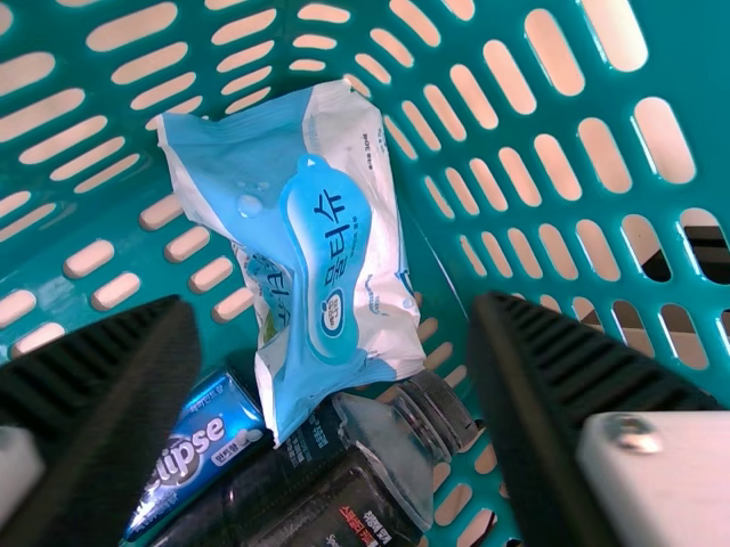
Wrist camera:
**Question:** Which has the lower depth value, pixel (211, 40) or pixel (600, 311)?
**Answer:** pixel (211, 40)

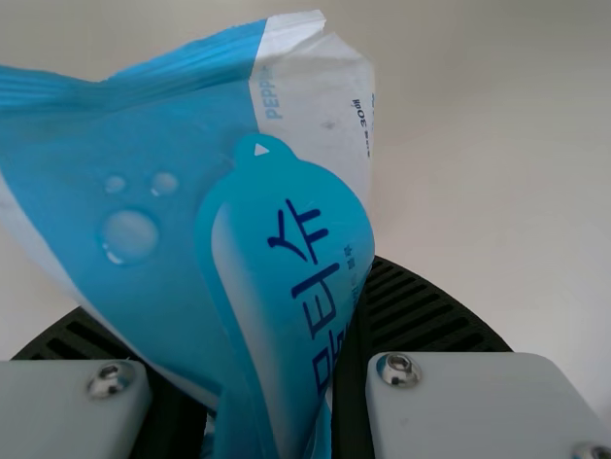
**Question:** Which has the lower depth value, pixel (503, 155) or pixel (205, 16)?
**Answer:** pixel (205, 16)

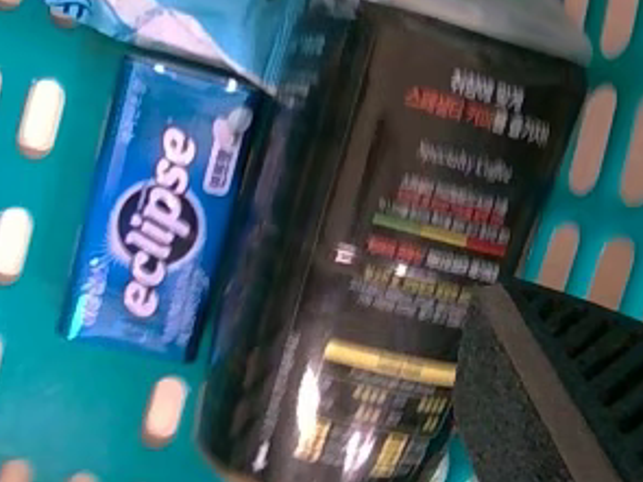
**Question:** Which has the lower depth value, pixel (70, 70) or pixel (380, 40)?
**Answer:** pixel (380, 40)

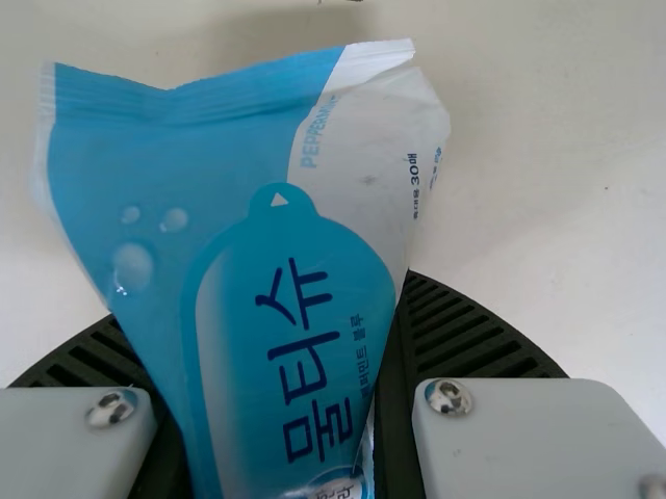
**Question:** Which has the lower depth value, pixel (323, 419) or pixel (544, 229)?
**Answer:** pixel (323, 419)

